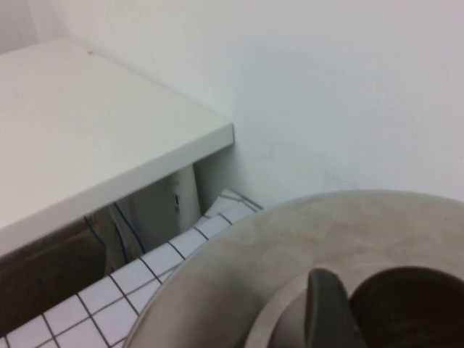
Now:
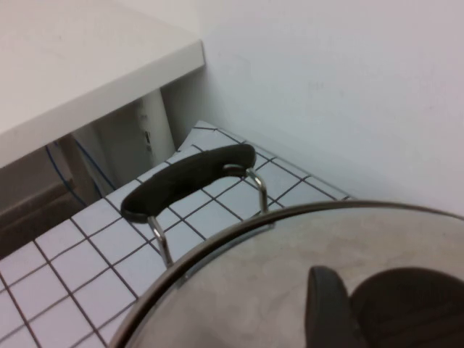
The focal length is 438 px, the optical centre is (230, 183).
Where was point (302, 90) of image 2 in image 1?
[320, 179]
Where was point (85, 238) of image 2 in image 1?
[123, 297]
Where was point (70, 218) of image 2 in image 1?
[110, 277]
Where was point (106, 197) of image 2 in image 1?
[142, 259]
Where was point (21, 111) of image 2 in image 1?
[76, 179]
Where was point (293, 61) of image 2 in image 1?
[313, 155]
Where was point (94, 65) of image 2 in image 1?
[139, 139]
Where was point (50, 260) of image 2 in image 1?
[92, 315]
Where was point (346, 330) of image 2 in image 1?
on the gripper
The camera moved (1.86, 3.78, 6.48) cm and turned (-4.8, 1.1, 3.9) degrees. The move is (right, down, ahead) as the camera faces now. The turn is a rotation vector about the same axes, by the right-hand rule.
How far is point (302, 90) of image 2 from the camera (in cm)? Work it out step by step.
Match in image 1: (320, 179)
Lens distortion: small
With the camera's turn undone = (320, 179) rotated by (4.8, -1.1, -3.9) degrees = (310, 136)
Parallax in y = 136 − 90 = 46 px
Pixels from centre = 136 − 183 = -47 px
Depth = (focal length × move down − pixels from centre × move ahead) / parallax = (438 × 3.78 − (-47) × 6.48) / 46 = (1655.64 − (-304.56)) / 46 = 1960.2 / 46 = 42.6 cm
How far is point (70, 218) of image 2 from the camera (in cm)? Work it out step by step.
Match in image 1: (110, 277)
Lens distortion: small
With the camera's turn undone = (110, 277) rotated by (4.8, -1.1, -3.9) degrees = (108, 248)
Parallax in x = 108 − 70 = 38 px
Pixels from centre = 108 − 230 = -122 px
Depth = (focal length × move right − pixels from centre × move ahead) / parallax = (438 × 1.86 − (-122) × 6.48) / 38 = (814.68 − (-790.56)) / 38 = 1605.24 / 38 = 42.2 cm
